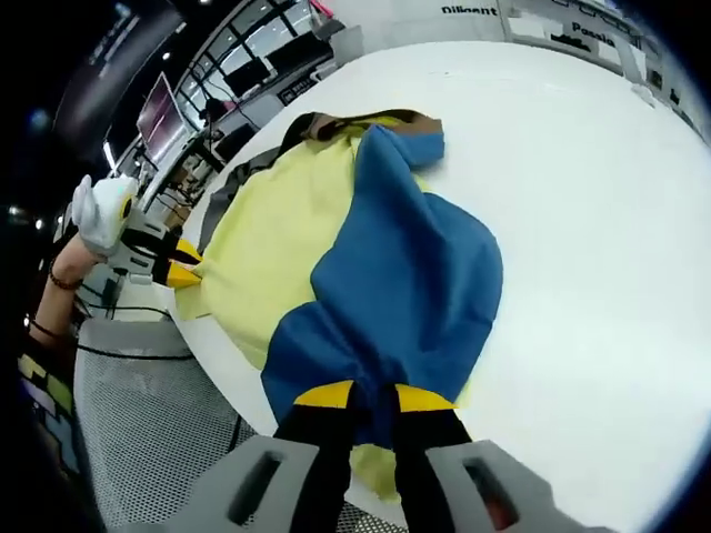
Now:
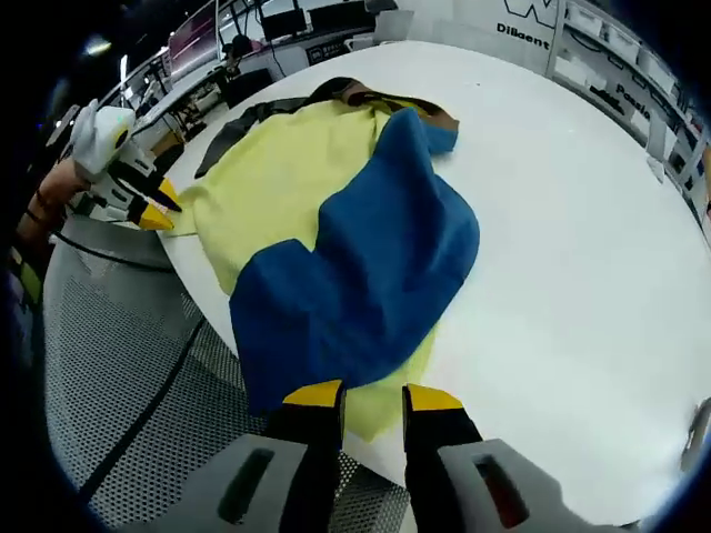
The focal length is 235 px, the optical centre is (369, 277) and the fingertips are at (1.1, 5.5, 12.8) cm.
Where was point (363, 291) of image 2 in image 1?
[378, 362]
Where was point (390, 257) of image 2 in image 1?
[400, 313]
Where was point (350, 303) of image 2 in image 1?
[376, 375]
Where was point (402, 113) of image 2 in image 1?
[369, 134]
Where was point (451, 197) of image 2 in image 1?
[455, 217]
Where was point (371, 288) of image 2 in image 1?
[386, 355]
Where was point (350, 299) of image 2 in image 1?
[374, 370]
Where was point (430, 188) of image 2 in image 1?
[421, 214]
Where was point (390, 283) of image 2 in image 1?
[406, 345]
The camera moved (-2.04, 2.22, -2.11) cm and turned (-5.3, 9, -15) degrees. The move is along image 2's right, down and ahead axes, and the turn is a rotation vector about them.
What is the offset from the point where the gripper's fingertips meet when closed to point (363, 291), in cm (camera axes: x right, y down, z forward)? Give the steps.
Match in image 1: (378, 362)
Lens distortion: small
With the camera's turn undone = (378, 362) rotated by (5.3, -9, 15) degrees = (322, 334)
Disparity in y = 334 − 291 = 43 px
Pixels from centre = 334 − 277 = 57 px
Depth = (focal length × move down − pixels from centre × move ahead) / disparity = (235 × 2.22 − 57 × (-2.11)) / 43 = (521.7 − (-120.27)) / 43 = 641.97 / 43 = 14.9 cm
Right of the camera = (x − centre x) × depth / focal length = (363 − 369) × 14.9 / 235 = -0.4 cm
Down from the camera = (y − centre y) × depth / focal length = (291 − 277) × 14.9 / 235 = 0.9 cm
From the fingertips = (right, down, depth) − fingertips = (-0.4, 0.9, 14.9) − (1.1, 5.5, 12.8) = (-1.5, -4.6, 2.1) cm
Is that point where the fingertips would close? no
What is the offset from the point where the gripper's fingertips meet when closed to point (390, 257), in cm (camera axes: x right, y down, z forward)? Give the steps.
Match in image 1: (400, 313)
Lens distortion: small
With the camera's turn undone = (400, 313) rotated by (5.3, -9, 15) degrees = (356, 293)
Disparity in y = 293 − 257 = 36 px
Pixels from centre = 293 − 277 = 16 px
Depth = (focal length × move down − pixels from centre × move ahead) / disparity = (235 × 2.22 − 16 × (-2.11)) / 36 = (521.7 − (-33.76)) / 36 = 555.46 / 36 = 15.4 cm
Right of the camera = (x − centre x) × depth / focal length = (390 − 369) × 15.4 / 235 = 1.4 cm
Down from the camera = (y − centre y) × depth / focal length = (257 − 277) × 15.4 / 235 = -1.3 cm
From the fingertips = (right, down, depth) − fingertips = (1.4, -1.3, 15.4) − (1.1, 5.5, 12.8) = (0.3, -6.8, 2.6) cm
Is that point where the fingertips would close? no
